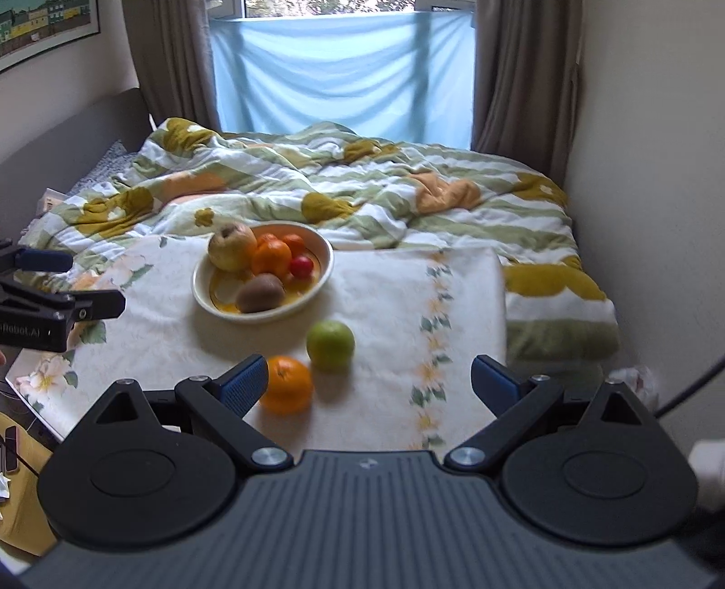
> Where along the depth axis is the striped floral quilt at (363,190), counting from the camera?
39.7 in
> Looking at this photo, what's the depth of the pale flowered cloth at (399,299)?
16.9 in
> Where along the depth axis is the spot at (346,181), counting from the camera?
42.2 in
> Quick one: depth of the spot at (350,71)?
53.9 in
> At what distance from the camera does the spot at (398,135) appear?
60.2 in
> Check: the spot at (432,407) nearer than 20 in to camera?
yes
